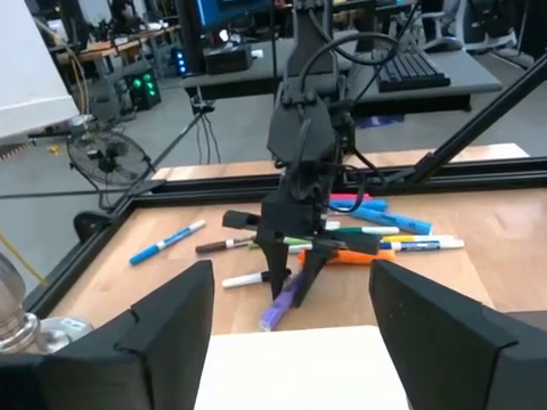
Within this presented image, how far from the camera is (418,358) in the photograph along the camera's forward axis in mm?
82

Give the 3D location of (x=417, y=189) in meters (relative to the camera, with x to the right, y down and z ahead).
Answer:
(0.231, -0.025, 0.606)

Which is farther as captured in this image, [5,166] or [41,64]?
[5,166]

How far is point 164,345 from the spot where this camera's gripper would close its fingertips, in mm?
51

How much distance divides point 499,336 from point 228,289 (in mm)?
425

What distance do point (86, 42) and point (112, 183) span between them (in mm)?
2856

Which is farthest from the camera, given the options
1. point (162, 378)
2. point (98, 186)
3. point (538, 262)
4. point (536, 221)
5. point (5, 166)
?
point (5, 166)

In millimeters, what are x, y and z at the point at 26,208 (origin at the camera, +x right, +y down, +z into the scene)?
(-1918, 31, 2752)

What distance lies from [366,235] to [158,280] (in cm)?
28.3

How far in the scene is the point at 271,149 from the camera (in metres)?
0.36

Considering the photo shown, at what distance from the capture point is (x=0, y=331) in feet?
1.03

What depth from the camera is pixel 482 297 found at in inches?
16.15

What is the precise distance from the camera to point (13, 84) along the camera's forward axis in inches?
8.43

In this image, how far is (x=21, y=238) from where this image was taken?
237.7cm

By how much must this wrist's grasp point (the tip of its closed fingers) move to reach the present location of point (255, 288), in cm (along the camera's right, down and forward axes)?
(-2.7, 8.6, 35.5)

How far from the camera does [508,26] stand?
298.3 cm

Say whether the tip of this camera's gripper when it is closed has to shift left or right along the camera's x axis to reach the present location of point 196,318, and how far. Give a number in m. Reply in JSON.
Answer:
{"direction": "left", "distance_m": 0.022}

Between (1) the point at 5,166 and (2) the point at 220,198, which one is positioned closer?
(2) the point at 220,198

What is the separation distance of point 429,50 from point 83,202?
2.51 metres

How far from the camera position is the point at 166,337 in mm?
66

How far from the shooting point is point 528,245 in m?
0.47

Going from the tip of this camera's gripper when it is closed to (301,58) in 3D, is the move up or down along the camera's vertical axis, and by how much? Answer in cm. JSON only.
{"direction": "up", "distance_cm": 18.4}

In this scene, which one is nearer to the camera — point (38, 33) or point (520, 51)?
point (38, 33)

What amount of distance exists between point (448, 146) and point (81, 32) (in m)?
4.98

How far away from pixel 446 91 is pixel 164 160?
273.0 centimetres

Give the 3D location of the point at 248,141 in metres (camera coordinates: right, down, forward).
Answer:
(-0.210, -0.529, 3.096)

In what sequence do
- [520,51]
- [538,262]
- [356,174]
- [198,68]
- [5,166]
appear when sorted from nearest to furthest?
[538,262] → [356,174] → [198,68] → [520,51] → [5,166]
